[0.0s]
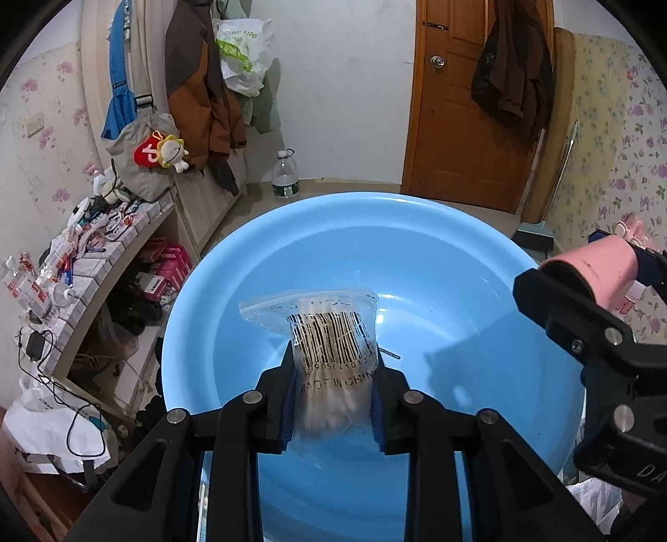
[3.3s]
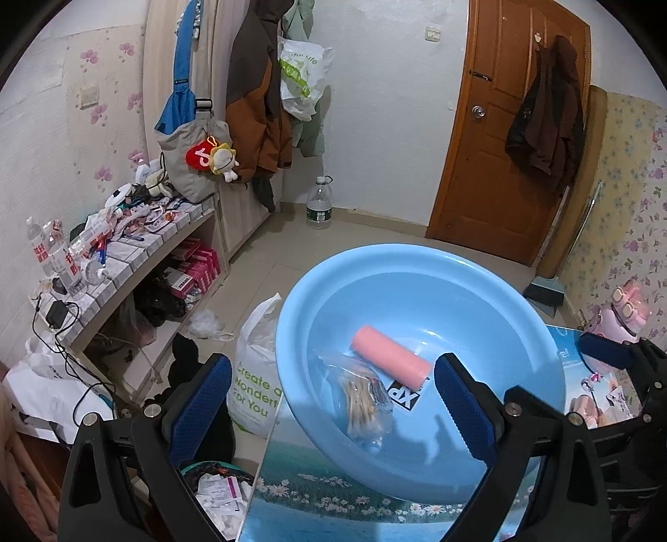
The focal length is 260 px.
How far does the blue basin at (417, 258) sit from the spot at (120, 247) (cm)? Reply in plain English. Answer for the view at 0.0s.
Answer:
As the crow flies, the spot at (120, 247) to the blue basin at (417, 258) is 78.7 centimetres.
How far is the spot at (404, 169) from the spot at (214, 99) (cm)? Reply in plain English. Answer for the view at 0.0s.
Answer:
The estimated distance from the spot at (214, 99) to the spot at (404, 169) is 112.7 centimetres.
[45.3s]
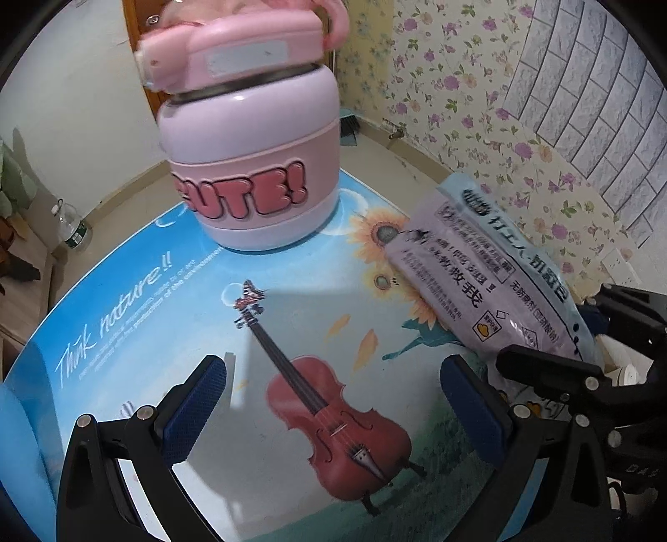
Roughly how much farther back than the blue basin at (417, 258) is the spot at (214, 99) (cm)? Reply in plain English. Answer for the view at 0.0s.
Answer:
The spot at (214, 99) sits deeper in the scene than the blue basin at (417, 258), by 41.6 centimetres.
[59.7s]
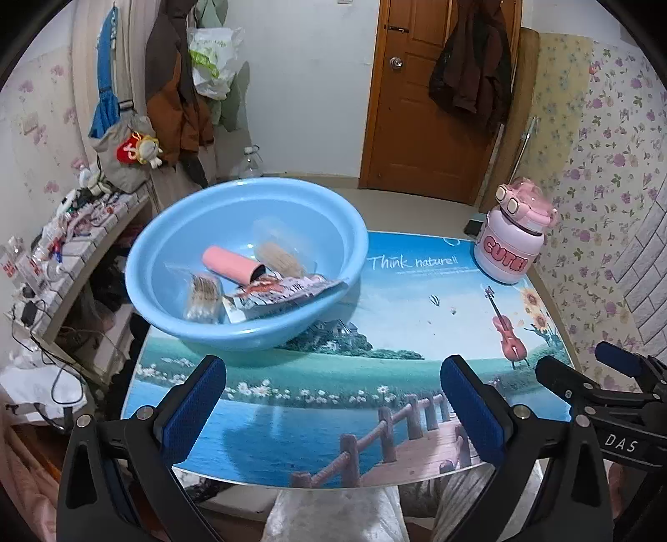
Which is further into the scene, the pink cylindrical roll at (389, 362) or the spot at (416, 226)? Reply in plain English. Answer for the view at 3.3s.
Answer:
Of the pink cylindrical roll at (389, 362) and the spot at (416, 226), the one sitting further away is the spot at (416, 226).
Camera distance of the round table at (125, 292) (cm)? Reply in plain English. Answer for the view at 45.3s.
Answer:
The round table at (125, 292) is at a depth of 14.4 centimetres.
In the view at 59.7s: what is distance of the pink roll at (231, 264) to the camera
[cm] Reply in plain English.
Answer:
From the lens, the pink roll at (231, 264) is about 29.7 centimetres away.
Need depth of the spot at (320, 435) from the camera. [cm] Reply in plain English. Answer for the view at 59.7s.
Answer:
From the lens, the spot at (320, 435) is about 19.6 centimetres away.
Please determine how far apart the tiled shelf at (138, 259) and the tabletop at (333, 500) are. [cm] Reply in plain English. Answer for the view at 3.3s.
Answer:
The 3D distance between the tiled shelf at (138, 259) and the tabletop at (333, 500) comes to 74.0 centimetres.
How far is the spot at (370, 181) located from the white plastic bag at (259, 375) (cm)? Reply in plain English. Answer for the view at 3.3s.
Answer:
The real-world distance between the spot at (370, 181) and the white plastic bag at (259, 375) is approximately 130.0 centimetres.
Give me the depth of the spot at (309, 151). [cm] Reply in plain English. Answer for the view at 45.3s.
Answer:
The distance from the camera to the spot at (309, 151) is 10.6 centimetres.
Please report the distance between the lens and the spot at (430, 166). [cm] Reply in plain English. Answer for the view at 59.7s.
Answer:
The camera's distance to the spot at (430, 166) comes out to 149.6 centimetres.
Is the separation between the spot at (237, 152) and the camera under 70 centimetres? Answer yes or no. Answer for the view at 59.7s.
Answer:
no
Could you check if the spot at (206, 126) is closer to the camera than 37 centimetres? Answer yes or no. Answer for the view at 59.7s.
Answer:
no
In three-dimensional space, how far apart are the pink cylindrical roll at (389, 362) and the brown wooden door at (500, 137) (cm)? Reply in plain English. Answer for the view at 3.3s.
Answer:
The segment joining the pink cylindrical roll at (389, 362) and the brown wooden door at (500, 137) has a length of 153.4 centimetres.
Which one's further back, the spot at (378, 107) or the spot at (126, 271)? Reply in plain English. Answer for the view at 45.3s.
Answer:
Of the spot at (378, 107) and the spot at (126, 271), the one with the larger depth is the spot at (378, 107).
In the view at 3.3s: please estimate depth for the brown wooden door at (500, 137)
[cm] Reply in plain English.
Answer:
The estimated depth of the brown wooden door at (500, 137) from the camera is 106.4 centimetres.
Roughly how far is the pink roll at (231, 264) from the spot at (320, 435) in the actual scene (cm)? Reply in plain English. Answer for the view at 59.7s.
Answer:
The direct distance between the pink roll at (231, 264) and the spot at (320, 435) works out to 21.7 centimetres.
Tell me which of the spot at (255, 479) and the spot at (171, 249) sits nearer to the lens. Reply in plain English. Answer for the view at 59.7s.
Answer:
Out of the spot at (255, 479) and the spot at (171, 249), closest to the camera is the spot at (255, 479).
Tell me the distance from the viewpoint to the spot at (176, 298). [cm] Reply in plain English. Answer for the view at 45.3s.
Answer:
The spot at (176, 298) lies at roughly 14.1 centimetres from the camera.
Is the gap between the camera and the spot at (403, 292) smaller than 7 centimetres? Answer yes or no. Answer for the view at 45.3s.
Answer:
no
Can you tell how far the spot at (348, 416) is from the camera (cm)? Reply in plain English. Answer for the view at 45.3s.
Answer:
The depth at the spot at (348, 416) is 10.7 centimetres.
